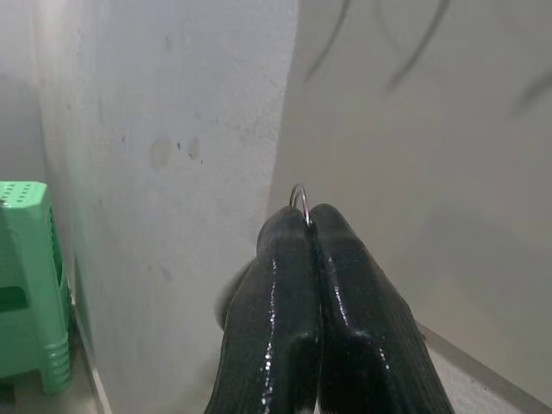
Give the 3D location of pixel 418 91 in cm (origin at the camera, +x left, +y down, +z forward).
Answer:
(-7.1, -5.5, 17.3)

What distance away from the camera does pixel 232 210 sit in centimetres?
32.6

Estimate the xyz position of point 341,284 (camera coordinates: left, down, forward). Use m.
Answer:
(-0.012, 0.015, 0.065)

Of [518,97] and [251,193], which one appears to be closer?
[518,97]

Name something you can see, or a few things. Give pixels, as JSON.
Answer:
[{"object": "key ring", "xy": [299, 197]}]

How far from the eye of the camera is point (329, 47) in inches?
8.56

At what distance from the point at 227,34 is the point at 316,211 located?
0.270 meters

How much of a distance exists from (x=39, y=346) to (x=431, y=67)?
3.850ft

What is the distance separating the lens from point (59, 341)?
38.64 inches

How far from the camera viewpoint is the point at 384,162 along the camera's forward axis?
0.191 metres

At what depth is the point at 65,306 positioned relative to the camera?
3.415 ft

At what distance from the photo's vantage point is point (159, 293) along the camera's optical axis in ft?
1.682

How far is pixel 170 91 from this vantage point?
417mm

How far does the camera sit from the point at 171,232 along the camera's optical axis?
17.83 inches

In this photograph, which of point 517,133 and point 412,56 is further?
point 412,56

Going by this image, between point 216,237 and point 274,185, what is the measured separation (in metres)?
0.113

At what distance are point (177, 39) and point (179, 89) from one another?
0.055 m

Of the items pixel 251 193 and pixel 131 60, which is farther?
pixel 131 60
